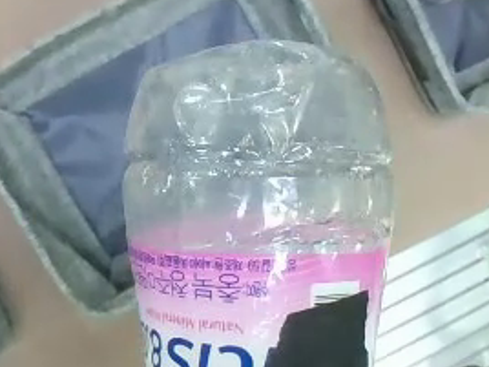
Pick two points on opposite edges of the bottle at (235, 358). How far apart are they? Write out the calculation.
Actual size ≈ 3.9 cm
Edges: (146, 358), (371, 358)
Size in pixels = 371 - 146 = 225 px
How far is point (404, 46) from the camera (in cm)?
57.5
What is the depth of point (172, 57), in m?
0.56
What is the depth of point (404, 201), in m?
0.62
